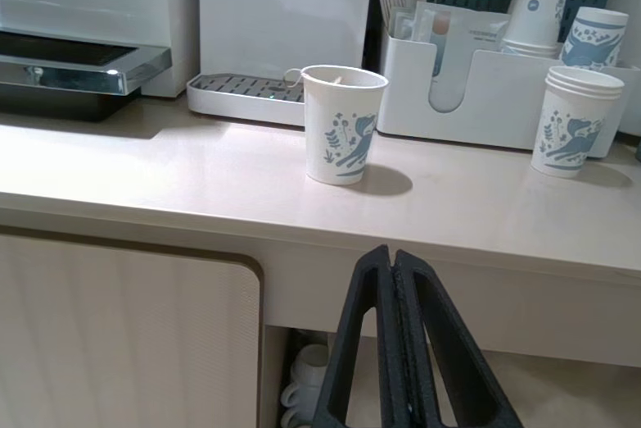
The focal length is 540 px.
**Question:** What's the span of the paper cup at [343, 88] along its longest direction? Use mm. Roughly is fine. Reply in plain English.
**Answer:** My estimate is 107 mm.

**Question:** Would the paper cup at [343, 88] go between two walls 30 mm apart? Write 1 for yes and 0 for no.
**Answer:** 0

